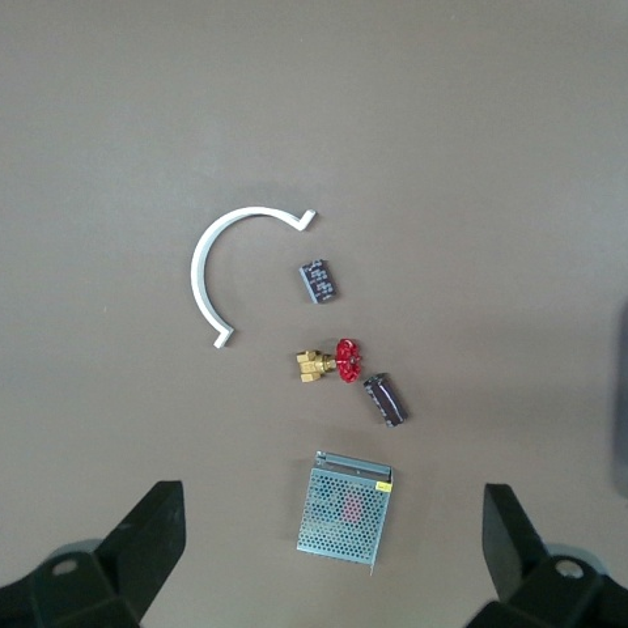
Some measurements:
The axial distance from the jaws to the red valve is 42.1 cm.
